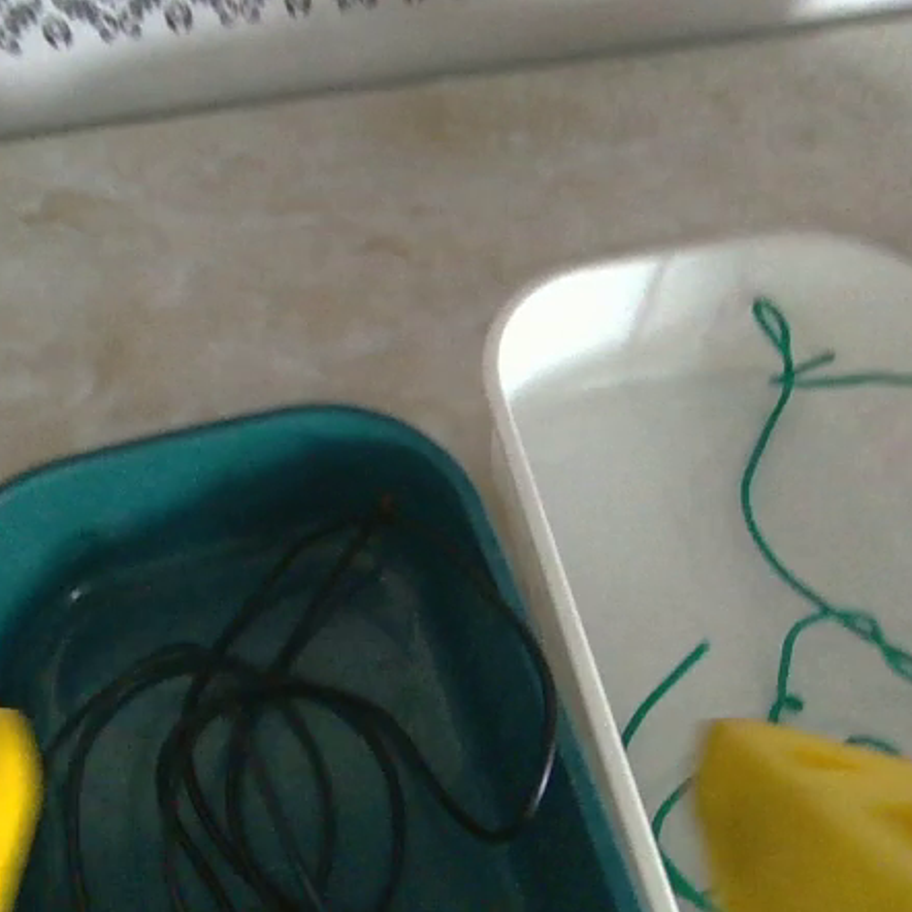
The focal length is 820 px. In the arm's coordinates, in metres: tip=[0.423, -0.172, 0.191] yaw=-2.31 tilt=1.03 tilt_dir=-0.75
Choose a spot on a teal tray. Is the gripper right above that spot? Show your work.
Teal tray: at (192, 510)
Spot straight below the gripper: (345, 891)
Gap right in the image ≈ -0.052 m
Gap up in the image ≈ 0.107 m
Image right, in the arm's axes = (cos(yaw), sin(yaw)) = (cos(-2.31), sin(-2.31)) = (-0.674, -0.739)
Image up, in the arm's axes = (-sin(yaw), cos(yaw)) = (0.739, -0.674)
Move = gap right · image right + gap up · image up = -0.052 · (-0.674, -0.739) + 0.107 · (0.739, -0.674) = (0.114, -0.034) m
Goal = tip + move = (0.423, -0.172) + (0.114, -0.034) = (0.537, -0.206) m
Length of the move = √(0.114² + (-0.034)²) = 0.119 m
Lined up (within 0.02 m)? 0.119 ≥ 0.02, so no
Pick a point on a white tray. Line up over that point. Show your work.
White tray: at (628, 370)
Spot straight below the gripper: (345, 891)
Gap right in the image ≈ 0.108 m
Gap up in the image ≈ 0.182 m
Image right, in the arm's axes = (cos(yaw), sin(yaw)) = (cos(-2.31), sin(-2.31)) = (-0.674, -0.739)
Image up, in the arm's axes = (-sin(yaw), cos(yaw)) = (0.739, -0.674)
Move = gap right · image right + gap up · image up = 0.108 · (-0.674, -0.739) + 0.182 · (0.739, -0.674) = (0.062, -0.202) m
Goal = tip + move = (0.423, -0.172) + (0.062, -0.202) = (0.485, -0.374) m
Length of the move = √(0.062² + (-0.202)²) = 0.211 m
Lined up before moving (within 0.02 m)? 0.211 ≥ 0.02, so no
